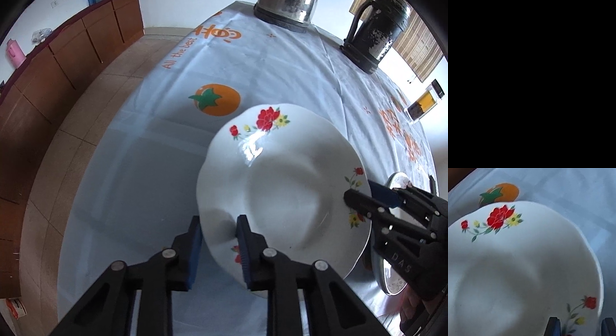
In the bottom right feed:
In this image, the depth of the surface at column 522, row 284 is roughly 16.8 cm.
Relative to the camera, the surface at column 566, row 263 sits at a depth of 14.9 cm.
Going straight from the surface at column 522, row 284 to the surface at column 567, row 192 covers 11.6 cm.
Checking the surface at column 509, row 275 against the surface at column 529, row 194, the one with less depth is the surface at column 509, row 275.
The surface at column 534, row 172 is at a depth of 24.6 cm.
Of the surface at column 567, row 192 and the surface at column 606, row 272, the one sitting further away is the surface at column 567, row 192.
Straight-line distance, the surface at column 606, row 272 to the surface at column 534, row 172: 16.9 cm.
